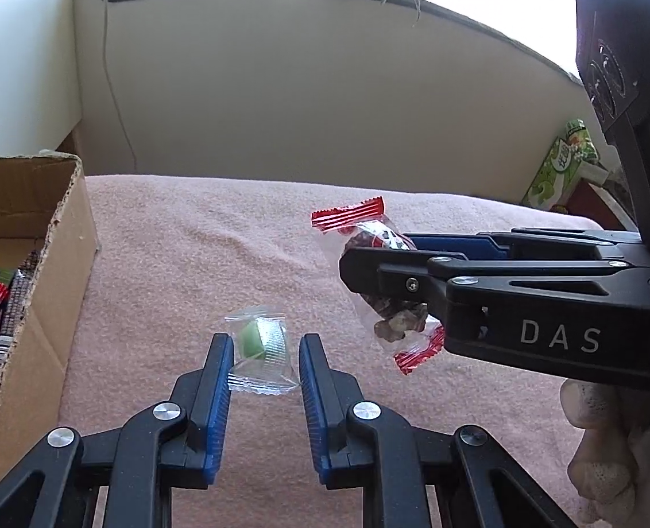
Query: Please verify whether the lens is less than 20 cm from point [54, 107]. (yes/no)
Result: no
Query: Please verify whether the lens is less than 20 cm from point [327, 440]. (yes/no)
Result: yes
Query: Please verify whether the lens is less than 10 cm from point [185, 239]. (yes/no)
Result: no
Query: Please verify whether the lens is less than 4.1 cm from point [9, 377]. (yes/no)
Result: no
Query: Please verify whether the lens is less than 100 cm from point [388, 99]. (yes/no)
Result: yes
Query: Please verify whether the lens is less than 20 cm from point [552, 236]. (yes/no)
Result: yes
Query: what's the real distance point [54, 107] to point [327, 440]
(Unit: cm) Number only.
Result: 65.2
Query: From where this photo was taken, how far away is point [270, 491]? (Unit: cm) Number only.
Result: 12.8
